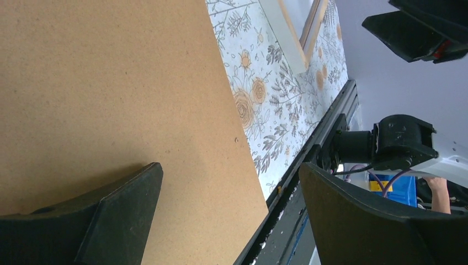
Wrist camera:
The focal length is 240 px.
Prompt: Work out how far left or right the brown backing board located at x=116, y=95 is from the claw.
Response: Probably 0.068 metres to the left.

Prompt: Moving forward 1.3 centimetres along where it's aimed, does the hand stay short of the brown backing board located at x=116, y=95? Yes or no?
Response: yes

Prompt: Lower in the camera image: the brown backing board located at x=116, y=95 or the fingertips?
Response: The fingertips are lower in the camera image.

